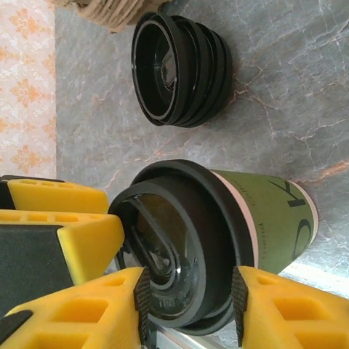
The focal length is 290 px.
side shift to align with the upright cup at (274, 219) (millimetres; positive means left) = -43
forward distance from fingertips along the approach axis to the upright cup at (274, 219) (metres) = 0.052
